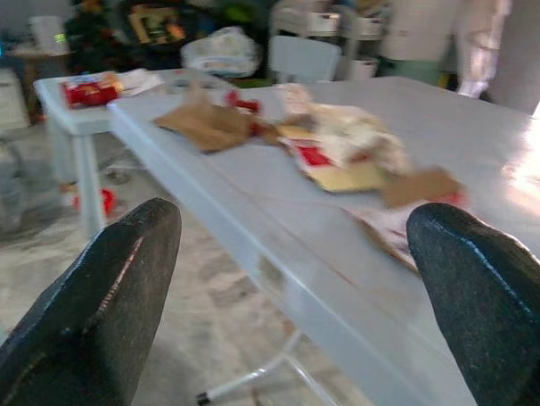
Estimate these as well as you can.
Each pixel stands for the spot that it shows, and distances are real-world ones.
How far from the spot at pixel (x=226, y=199) is the spot at pixel (x=316, y=151)? Round it.
0.14 m
What's the depth to the spot at pixel (x=206, y=124)? Round it.
0.46 m
Is distance camera to the spot at pixel (x=226, y=199) smaller than 0.48 m?
yes
Does the spot at pixel (x=346, y=233) lie beyond 0.21 m of the camera?
yes
From the camera, how far is the spot at pixel (x=316, y=151)? Round it.
0.42 m
Please give distance of the spot at pixel (x=167, y=135) from the spot at pixel (x=346, y=233). Round it.
0.25 m
Verify: the spot at pixel (x=474, y=186) has smaller depth from the camera than the spot at pixel (x=102, y=274).
no
